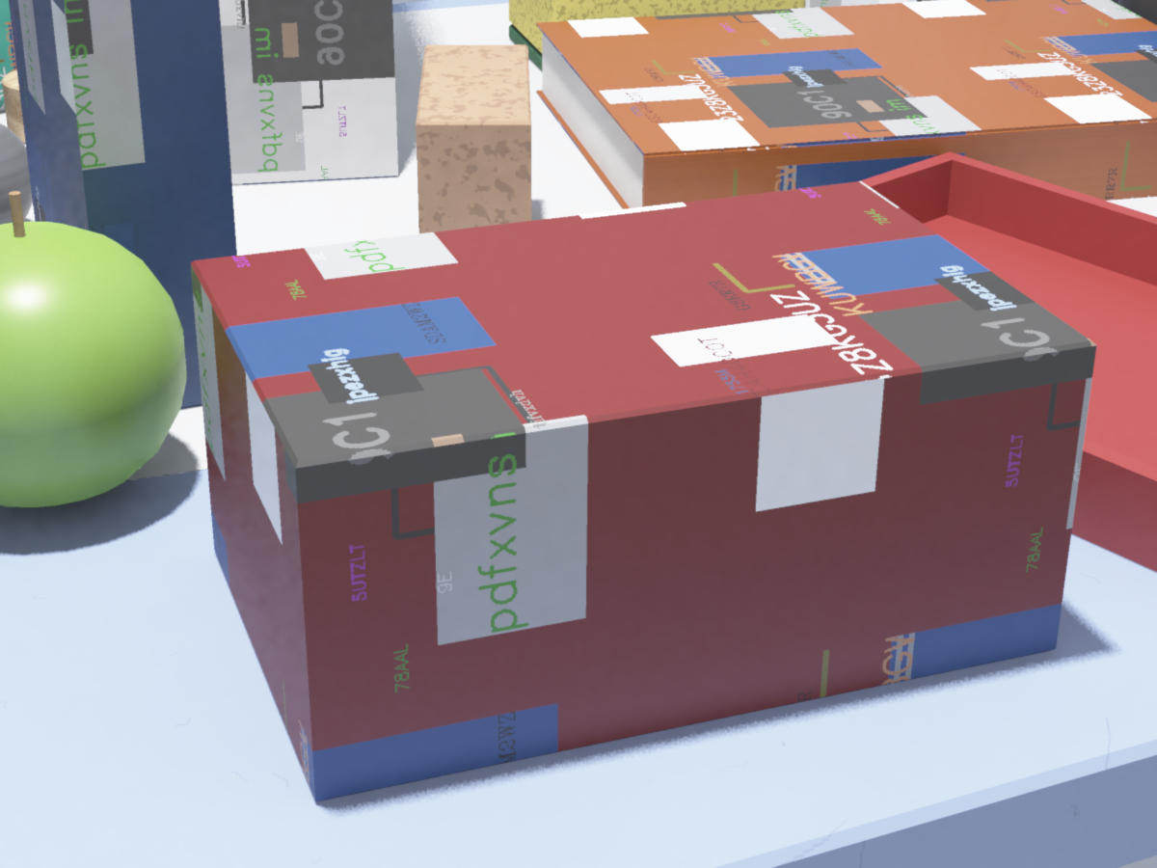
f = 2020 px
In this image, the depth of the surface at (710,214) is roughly 0.45 metres.
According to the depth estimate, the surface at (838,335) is 0.39 metres from the camera.
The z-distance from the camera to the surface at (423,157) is 0.56 metres.
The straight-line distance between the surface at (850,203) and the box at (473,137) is 0.14 metres.
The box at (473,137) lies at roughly 0.56 metres from the camera.
